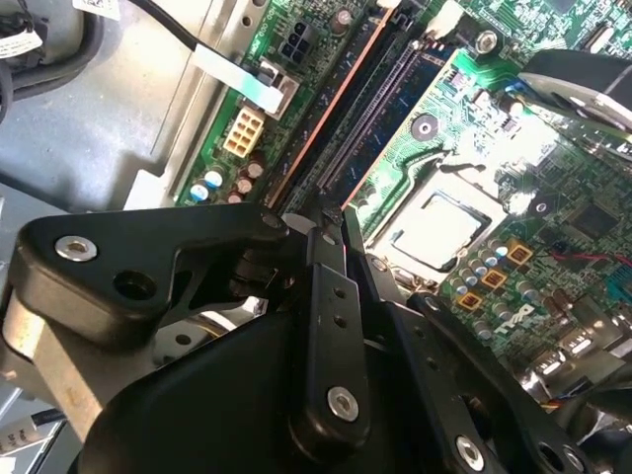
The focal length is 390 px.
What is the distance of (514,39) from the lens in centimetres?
15.3

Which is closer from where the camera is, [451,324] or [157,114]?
[451,324]

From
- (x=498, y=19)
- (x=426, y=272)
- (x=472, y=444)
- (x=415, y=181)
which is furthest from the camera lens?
(x=426, y=272)

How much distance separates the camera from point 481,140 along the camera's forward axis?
17.4 cm

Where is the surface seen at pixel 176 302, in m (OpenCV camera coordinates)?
(-0.034, 0.016, 0.094)

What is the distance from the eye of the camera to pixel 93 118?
0.184 metres

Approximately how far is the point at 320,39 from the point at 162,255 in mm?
110

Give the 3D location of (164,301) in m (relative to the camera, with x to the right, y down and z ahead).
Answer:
(-0.028, 0.012, 0.071)

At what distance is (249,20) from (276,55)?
21 mm

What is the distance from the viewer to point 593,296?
0.222 metres

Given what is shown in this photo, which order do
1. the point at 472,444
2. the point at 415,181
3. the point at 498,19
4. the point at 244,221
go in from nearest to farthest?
the point at 472,444, the point at 244,221, the point at 498,19, the point at 415,181

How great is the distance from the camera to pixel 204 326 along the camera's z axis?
0.750ft

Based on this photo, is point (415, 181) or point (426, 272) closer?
point (415, 181)

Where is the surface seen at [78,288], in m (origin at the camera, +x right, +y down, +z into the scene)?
(-0.039, 0.009, 0.064)

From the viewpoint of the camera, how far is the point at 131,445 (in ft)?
0.161

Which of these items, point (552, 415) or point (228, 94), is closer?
point (228, 94)

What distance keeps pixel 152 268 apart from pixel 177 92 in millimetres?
128

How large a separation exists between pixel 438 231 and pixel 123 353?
0.522 ft

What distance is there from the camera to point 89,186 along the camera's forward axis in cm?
20.1

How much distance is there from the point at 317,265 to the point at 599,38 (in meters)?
0.149

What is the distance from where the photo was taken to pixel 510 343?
24.3 cm

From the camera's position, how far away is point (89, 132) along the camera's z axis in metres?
0.187

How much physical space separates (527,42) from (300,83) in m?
0.092
